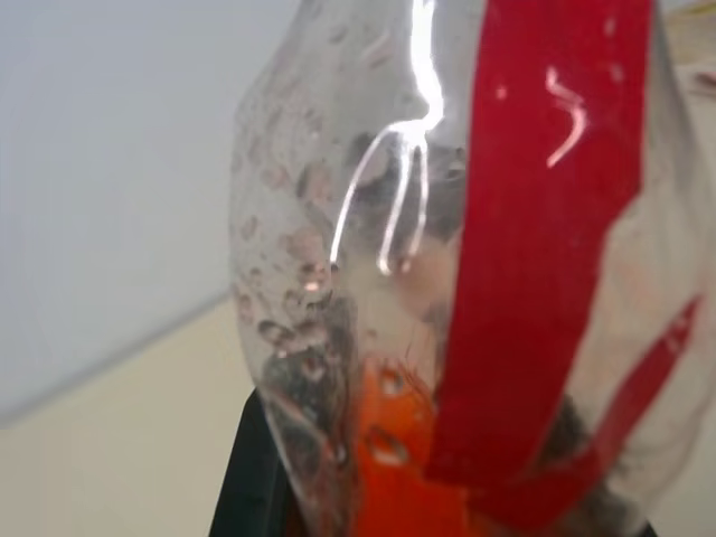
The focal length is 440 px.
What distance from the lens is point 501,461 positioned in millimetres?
69

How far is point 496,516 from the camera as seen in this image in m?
0.063

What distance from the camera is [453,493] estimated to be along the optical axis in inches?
3.41

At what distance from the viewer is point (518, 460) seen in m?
0.073

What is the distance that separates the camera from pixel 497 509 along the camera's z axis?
0.205 ft

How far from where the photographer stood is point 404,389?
5.8 centimetres

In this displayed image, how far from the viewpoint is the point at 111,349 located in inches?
18.97

